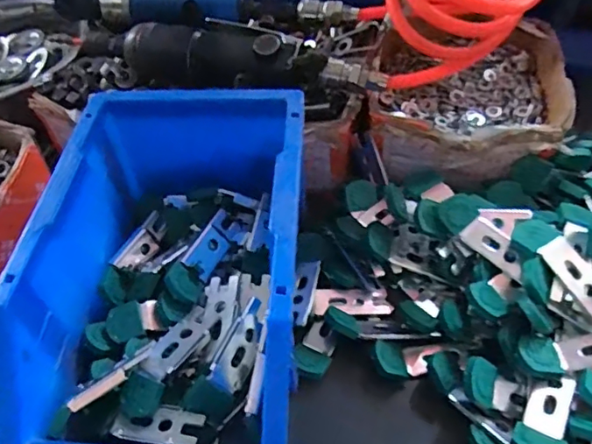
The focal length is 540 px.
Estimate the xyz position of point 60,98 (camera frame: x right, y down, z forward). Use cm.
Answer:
(-19.6, -10.3, 43.9)

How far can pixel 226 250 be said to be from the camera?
0.370 m

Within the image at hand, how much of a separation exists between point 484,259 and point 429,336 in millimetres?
61

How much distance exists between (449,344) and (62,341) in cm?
24.3

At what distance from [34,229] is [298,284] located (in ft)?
0.577

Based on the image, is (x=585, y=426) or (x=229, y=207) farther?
(x=229, y=207)

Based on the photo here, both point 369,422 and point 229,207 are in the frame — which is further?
point 229,207

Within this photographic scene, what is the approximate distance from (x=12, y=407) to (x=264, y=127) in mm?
227

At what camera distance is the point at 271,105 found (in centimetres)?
36.0

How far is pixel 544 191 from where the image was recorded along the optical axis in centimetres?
39.3

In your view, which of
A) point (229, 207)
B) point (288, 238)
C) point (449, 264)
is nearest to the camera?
point (288, 238)

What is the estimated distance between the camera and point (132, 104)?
0.367 metres

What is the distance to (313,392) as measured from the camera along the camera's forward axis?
33.9 centimetres

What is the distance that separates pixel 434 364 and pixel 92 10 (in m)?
0.426

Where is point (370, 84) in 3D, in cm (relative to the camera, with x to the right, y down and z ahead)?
(5.3, -9.8, 38.9)

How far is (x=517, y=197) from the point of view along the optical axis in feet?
1.281

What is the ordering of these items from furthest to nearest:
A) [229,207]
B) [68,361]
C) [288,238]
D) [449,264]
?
[229,207], [449,264], [68,361], [288,238]

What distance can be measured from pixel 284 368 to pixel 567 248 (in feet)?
0.646

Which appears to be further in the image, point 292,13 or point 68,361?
point 292,13

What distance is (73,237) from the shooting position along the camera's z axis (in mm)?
312

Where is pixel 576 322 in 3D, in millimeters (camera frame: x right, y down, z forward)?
(168, 60, 333)

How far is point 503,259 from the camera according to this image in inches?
13.83

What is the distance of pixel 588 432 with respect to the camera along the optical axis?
0.954ft
